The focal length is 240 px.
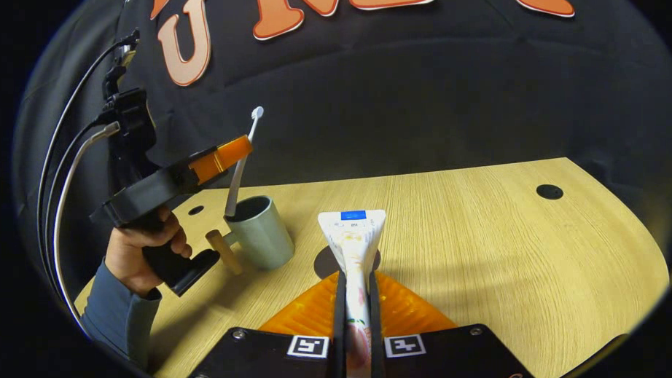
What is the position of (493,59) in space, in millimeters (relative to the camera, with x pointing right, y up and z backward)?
(260, 243, -263)

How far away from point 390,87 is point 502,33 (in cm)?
24.2

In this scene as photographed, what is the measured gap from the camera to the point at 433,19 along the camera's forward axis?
0.253 metres

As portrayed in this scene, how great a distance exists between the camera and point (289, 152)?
523mm

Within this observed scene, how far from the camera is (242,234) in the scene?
0.897 ft

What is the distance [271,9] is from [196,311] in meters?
0.596

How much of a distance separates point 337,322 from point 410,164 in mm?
415

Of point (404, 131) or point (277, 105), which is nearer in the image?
point (404, 131)

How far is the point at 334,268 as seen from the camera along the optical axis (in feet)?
0.932

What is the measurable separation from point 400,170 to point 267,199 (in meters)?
0.283

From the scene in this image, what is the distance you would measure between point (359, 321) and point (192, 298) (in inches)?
12.40

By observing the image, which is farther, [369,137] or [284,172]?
[284,172]

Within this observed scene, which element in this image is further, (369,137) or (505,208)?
(369,137)

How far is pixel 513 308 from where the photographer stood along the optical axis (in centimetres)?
14.8

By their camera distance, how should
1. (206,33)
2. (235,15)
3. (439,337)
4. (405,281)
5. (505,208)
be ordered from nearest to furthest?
1. (439,337)
2. (405,281)
3. (505,208)
4. (235,15)
5. (206,33)

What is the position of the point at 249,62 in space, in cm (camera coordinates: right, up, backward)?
(-19.0, 29.8, -40.0)

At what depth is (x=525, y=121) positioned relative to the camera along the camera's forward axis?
1.020 ft

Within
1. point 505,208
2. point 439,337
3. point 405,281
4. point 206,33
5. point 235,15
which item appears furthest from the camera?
point 206,33

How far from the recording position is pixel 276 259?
0.994ft

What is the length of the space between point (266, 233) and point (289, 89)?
0.319 meters

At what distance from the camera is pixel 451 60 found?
0.966 feet

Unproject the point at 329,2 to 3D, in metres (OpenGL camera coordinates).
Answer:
(-0.021, 0.362, -0.277)

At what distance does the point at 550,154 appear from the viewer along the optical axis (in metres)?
0.331
